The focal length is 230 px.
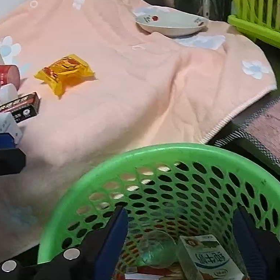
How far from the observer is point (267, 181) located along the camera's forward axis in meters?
0.212

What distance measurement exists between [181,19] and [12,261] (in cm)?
63.6

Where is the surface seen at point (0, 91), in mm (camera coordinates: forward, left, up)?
(323, 240, 84)

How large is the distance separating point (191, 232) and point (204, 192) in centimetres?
11.6

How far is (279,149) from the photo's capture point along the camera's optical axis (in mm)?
205

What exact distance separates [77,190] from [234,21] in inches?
16.76

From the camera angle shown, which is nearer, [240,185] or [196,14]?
[240,185]

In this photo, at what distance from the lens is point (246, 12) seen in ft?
1.197

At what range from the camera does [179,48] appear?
39.2cm

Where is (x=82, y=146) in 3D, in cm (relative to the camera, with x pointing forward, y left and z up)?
(26.8, 7.1, -0.7)

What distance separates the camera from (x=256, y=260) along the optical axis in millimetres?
72

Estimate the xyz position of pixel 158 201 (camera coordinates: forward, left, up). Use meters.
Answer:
(0.323, -0.026, -0.091)

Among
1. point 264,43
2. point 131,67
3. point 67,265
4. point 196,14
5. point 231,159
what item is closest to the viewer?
point 67,265

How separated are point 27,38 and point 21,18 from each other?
73 millimetres

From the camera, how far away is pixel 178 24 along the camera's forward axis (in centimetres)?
54.0

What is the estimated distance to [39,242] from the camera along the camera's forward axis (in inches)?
10.80

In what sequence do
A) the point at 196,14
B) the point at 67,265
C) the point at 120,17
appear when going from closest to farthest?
1. the point at 67,265
2. the point at 120,17
3. the point at 196,14

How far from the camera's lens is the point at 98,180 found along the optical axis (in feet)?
0.858

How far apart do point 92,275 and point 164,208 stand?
0.278 meters

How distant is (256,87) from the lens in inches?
10.19

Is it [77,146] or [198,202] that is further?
[198,202]

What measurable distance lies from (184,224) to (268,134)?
0.218 metres

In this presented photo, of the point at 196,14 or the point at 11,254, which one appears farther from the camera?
the point at 196,14
